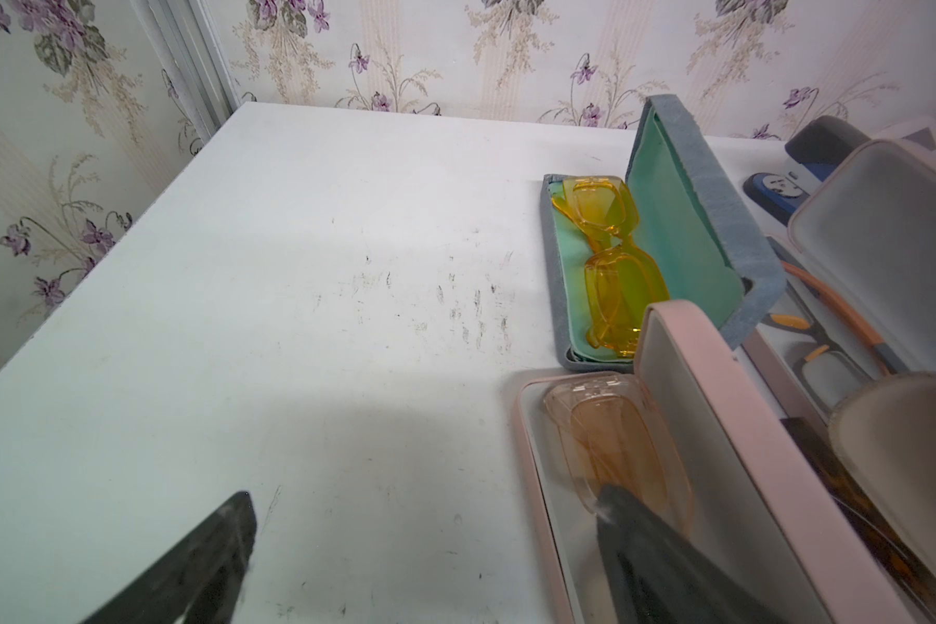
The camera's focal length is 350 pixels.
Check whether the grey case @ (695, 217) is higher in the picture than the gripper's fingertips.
Yes.
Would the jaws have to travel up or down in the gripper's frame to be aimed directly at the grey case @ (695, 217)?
Up.
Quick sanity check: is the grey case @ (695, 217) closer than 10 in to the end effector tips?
Yes.
